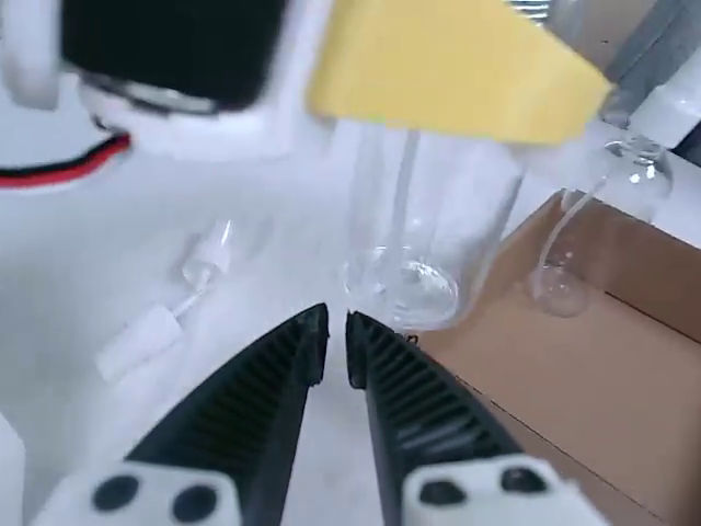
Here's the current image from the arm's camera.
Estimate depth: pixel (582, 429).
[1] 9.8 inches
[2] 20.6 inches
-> [1] 9.8 inches
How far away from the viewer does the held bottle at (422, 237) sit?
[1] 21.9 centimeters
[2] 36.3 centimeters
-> [2] 36.3 centimeters
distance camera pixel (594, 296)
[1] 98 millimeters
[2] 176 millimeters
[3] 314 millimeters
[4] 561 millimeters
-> [3] 314 millimeters
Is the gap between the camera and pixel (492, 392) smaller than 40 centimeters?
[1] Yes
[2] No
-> [1] Yes
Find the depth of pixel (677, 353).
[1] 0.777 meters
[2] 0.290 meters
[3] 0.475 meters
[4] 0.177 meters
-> [2] 0.290 meters
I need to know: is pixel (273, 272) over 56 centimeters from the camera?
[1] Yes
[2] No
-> [2] No
